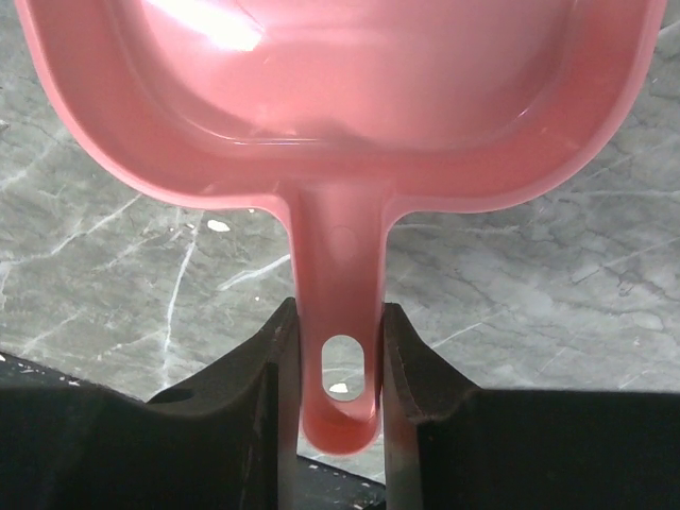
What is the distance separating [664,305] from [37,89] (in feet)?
0.79

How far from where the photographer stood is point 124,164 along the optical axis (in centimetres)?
12.0

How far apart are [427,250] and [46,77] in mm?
126

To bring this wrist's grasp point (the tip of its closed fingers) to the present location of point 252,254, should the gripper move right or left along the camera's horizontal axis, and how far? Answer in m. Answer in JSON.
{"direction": "left", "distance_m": 0.036}

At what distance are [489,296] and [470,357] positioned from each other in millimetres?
39

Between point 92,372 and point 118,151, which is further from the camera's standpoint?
point 92,372

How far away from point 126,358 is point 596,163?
221 millimetres

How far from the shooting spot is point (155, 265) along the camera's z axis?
0.621ft

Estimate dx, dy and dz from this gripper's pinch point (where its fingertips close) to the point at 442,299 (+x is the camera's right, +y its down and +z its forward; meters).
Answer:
(0.040, 0.000, 0.038)

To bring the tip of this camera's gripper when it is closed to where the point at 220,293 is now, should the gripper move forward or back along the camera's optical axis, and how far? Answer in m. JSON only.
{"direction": "forward", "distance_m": 0.047}

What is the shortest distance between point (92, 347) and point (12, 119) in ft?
0.38

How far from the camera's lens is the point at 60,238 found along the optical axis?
185mm

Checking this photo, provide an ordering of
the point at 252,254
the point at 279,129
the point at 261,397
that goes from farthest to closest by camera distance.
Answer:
the point at 252,254 > the point at 279,129 > the point at 261,397

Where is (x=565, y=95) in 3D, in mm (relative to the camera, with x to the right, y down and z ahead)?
(60, -43, 119)

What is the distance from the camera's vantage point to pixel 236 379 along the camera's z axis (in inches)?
3.35

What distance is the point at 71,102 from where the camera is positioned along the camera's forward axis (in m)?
0.11

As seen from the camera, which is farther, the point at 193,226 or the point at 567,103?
the point at 193,226

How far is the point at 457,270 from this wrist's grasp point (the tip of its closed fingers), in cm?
5.3

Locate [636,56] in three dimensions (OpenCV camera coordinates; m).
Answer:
(0.066, -0.044, 0.098)

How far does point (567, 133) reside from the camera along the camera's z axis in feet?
0.38

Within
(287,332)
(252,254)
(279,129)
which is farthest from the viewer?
(252,254)

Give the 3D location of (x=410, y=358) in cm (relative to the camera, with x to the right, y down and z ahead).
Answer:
(1.5, 2.1, 9.5)

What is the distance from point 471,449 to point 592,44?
113mm

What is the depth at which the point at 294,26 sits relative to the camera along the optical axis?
127 mm

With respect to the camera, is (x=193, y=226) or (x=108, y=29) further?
(x=193, y=226)

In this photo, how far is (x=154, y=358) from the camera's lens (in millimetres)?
229

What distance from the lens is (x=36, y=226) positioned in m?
0.18
